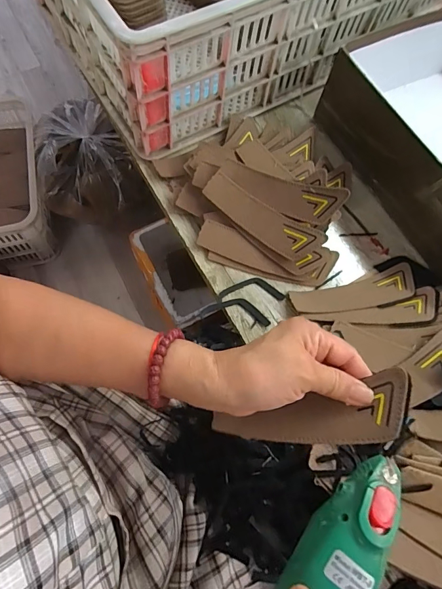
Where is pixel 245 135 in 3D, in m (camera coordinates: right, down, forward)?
(0.032, -0.228, 0.516)

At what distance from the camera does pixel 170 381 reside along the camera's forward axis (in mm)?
279

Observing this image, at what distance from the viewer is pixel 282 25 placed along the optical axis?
17.35 inches

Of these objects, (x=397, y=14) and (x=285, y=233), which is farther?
(x=397, y=14)

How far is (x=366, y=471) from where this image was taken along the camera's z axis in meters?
0.258

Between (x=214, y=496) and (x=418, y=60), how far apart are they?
2.161 feet

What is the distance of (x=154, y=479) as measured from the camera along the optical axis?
1.103ft

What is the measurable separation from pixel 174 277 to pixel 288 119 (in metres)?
0.539

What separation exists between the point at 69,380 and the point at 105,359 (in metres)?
0.043

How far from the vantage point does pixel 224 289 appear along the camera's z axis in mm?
457

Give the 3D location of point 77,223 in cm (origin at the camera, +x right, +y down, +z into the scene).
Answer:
(-39.2, -19.6, 97.7)

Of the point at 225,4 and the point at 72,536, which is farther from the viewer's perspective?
the point at 225,4

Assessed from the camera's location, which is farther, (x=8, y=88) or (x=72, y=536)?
(x=8, y=88)

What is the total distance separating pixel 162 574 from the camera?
300 millimetres

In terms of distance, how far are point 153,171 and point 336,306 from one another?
30.2cm

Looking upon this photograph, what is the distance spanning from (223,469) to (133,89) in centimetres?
42.1

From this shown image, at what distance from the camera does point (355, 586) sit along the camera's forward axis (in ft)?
0.749

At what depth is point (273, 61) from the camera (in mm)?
484

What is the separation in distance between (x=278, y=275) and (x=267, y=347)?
0.202m

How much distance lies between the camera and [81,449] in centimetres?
30.3

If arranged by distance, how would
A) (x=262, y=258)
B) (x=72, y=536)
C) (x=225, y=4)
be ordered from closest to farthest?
(x=72, y=536), (x=225, y=4), (x=262, y=258)

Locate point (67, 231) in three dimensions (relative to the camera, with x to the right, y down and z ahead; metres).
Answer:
(-0.425, -0.178, 0.993)

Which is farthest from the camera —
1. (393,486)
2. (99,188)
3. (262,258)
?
(99,188)
